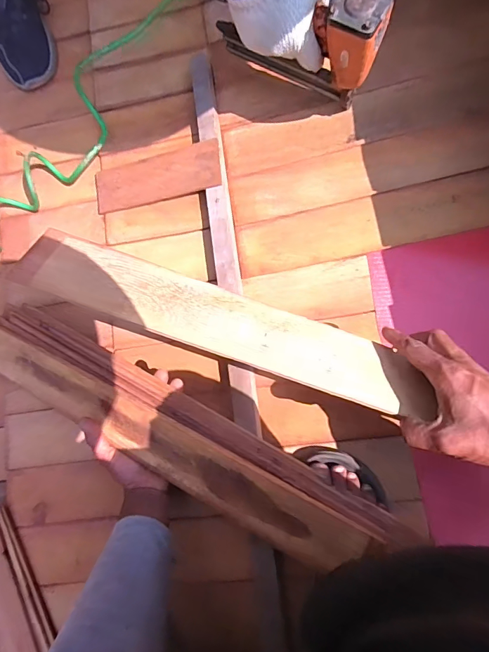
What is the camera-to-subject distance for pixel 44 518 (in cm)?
58.5

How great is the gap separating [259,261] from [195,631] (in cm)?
51.6

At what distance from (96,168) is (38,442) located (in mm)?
453

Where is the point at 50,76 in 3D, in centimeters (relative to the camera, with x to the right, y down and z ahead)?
(-34.8, -44.7, 70.5)

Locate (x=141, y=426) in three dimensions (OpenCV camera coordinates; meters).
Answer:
(-0.127, 0.124, 0.486)

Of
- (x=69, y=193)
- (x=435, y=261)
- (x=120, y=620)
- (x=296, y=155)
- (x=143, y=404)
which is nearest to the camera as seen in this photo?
(x=120, y=620)

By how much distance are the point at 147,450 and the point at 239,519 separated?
5.45 inches

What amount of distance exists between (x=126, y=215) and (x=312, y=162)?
304 millimetres

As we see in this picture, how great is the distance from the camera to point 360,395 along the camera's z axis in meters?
0.387

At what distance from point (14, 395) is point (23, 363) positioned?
91 mm

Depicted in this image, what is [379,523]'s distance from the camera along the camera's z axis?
1.309 ft

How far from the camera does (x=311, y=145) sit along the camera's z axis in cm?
60.0

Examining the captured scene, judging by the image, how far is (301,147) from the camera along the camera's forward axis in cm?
60.4

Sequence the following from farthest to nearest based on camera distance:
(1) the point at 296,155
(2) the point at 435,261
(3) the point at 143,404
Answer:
(1) the point at 296,155 → (2) the point at 435,261 → (3) the point at 143,404

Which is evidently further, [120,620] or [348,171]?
[348,171]

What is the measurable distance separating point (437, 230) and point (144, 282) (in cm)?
40.6

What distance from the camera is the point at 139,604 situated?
385 mm

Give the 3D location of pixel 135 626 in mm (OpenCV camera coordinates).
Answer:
(-102, 281, 367)

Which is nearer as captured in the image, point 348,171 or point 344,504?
point 344,504

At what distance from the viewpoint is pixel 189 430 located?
46.2cm

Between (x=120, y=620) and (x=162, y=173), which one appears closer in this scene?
(x=120, y=620)

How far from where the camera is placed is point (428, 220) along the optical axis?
54.6 cm

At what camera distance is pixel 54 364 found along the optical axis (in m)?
0.542
